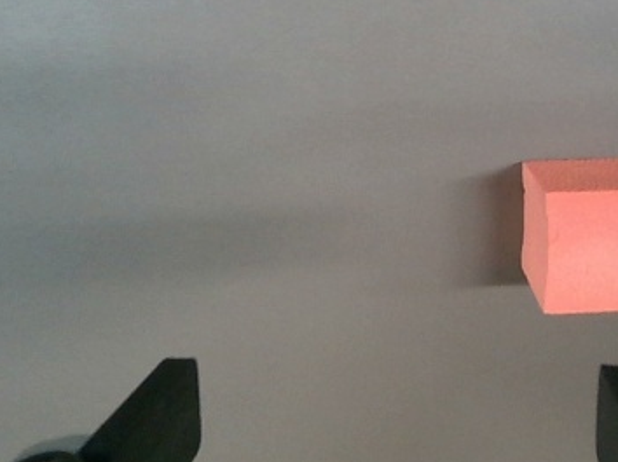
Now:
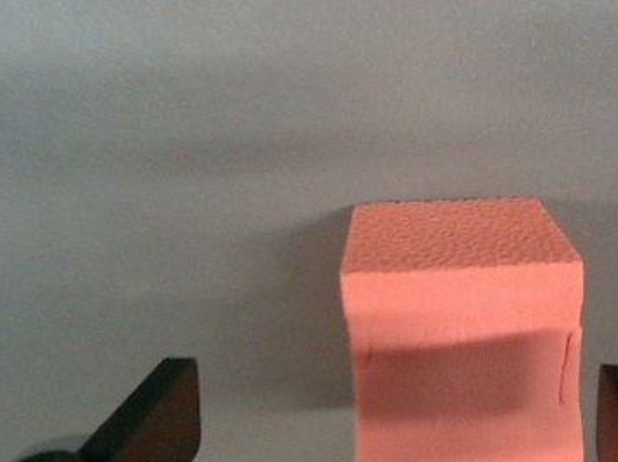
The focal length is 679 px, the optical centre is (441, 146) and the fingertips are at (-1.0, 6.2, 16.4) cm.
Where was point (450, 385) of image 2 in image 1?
[596, 254]
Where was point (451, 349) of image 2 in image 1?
[597, 234]
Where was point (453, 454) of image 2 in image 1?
[597, 290]
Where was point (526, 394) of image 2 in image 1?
out of view
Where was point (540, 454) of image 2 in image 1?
out of view
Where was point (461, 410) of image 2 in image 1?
[601, 267]
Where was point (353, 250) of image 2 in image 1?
[541, 183]
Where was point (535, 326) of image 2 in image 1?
out of view
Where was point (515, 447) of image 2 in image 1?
out of view
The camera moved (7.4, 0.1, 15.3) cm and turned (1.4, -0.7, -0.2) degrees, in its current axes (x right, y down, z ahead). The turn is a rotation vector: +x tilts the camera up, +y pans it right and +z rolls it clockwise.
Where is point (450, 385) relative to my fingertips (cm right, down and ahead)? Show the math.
Same point in image 1: (596, 254)
Lens distortion: small
With the camera's turn undone = (596, 254) rotated by (-1.4, 0.7, 0.2) degrees = (605, 272)
Disparity in x = 605 - 450 = 155 px
Pixels from centre = 605 - 441 = 164 px
Depth = (focal length * move right - pixels from centre * move ahead) / disparity = (679 * 7.4 - 164 * 15.3) / 155 = (5024.6 - 2509.2) / 155 = 2515.4 / 155 = 16.2 cm
Right of the camera = (x - centre x) * depth / focal length = (450 - 441) * 16.2 / 679 = 0.2 cm
Down from the camera = (y - centre y) * depth / focal length = (385 - 146) * 16.2 / 679 = 5.7 cm
From the fingertips = (right, down, depth) - fingertips = (0.2, 5.7, 16.2) - (-1.0, 6.2, 16.4) = (1.2, -0.5, -0.2) cm
If I closed now, would that point be between the fingertips? yes
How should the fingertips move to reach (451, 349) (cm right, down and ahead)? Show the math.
Same point in image 1: (597, 234)
Lens distortion: small
With the camera's turn undone = (597, 234) rotated by (-1.4, 0.7, 0.2) degrees = (606, 252)
Disparity in x = 606 - 451 = 155 px
Pixels from centre = 606 - 441 = 165 px
Depth = (focal length * move right - pixels from centre * move ahead) / disparity = (679 * 7.4 - 165 * 15.3) / 155 = (5024.6 - 2524.5) / 155 = 2500.1 / 155 = 16.1 cm
Right of the camera = (x - centre x) * depth / focal length = (451 - 441) * 16.1 / 679 = 0.2 cm
Down from the camera = (y - centre y) * depth / focal length = (349 - 146) * 16.1 / 679 = 4.8 cm
From the fingertips = (right, down, depth) - fingertips = (0.2, 4.8, 16.1) - (-1.0, 6.2, 16.4) = (1.2, -1.4, -0.3) cm
If I closed now, would that point be between the fingertips? maybe
